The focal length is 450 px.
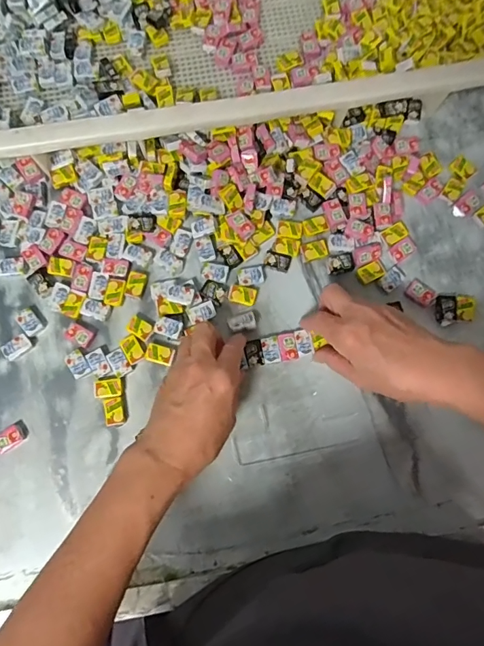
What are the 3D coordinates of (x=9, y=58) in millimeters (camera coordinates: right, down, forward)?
(-236, -268, 452)

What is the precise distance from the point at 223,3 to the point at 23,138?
250 mm

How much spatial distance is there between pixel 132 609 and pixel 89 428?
0.534ft

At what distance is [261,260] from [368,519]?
0.267 m

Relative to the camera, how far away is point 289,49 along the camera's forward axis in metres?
0.473

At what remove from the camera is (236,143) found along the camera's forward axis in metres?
0.451

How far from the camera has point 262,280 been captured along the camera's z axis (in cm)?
45.1

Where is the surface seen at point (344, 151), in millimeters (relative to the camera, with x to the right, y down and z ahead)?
(108, -181, 469)

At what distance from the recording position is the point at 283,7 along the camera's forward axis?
491mm

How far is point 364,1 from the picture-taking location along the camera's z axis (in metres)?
0.471

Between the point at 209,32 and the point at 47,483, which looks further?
the point at 209,32

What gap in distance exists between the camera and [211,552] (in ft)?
1.342

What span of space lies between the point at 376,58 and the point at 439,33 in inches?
3.33

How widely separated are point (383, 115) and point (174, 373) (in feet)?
1.163

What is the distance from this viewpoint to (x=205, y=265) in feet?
1.476

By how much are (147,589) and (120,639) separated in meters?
0.096

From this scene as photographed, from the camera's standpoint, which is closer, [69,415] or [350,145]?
[69,415]

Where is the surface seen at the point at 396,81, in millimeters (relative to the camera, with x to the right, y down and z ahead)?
(150, -235, 433)

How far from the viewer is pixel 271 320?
449mm

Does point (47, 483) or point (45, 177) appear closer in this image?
point (47, 483)

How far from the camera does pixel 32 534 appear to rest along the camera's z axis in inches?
16.05
